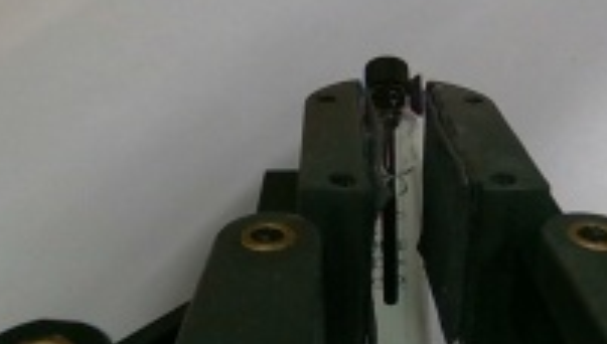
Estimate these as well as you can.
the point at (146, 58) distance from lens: 16.0 centimetres
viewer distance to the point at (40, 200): 14.2 centimetres
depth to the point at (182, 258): 13.6 centimetres
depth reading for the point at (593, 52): 16.1 centimetres
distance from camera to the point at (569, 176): 14.4 centimetres
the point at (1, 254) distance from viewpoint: 13.6 centimetres
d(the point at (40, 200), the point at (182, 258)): 3.3 centimetres
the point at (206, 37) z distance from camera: 16.3 centimetres
